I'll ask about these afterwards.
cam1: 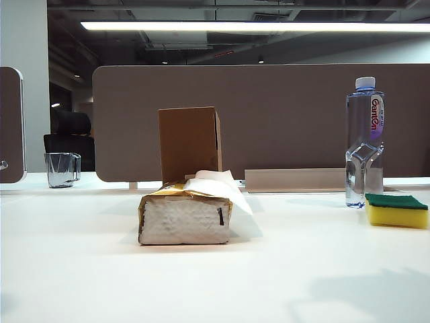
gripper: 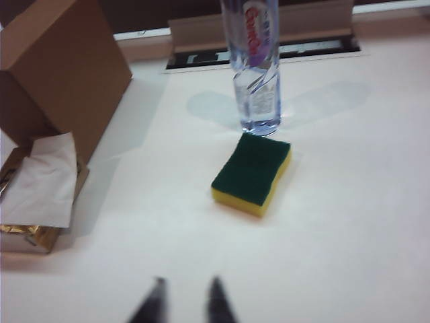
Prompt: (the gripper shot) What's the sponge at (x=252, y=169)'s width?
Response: about 7.0cm

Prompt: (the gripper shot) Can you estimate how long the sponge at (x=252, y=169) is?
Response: about 10.6cm

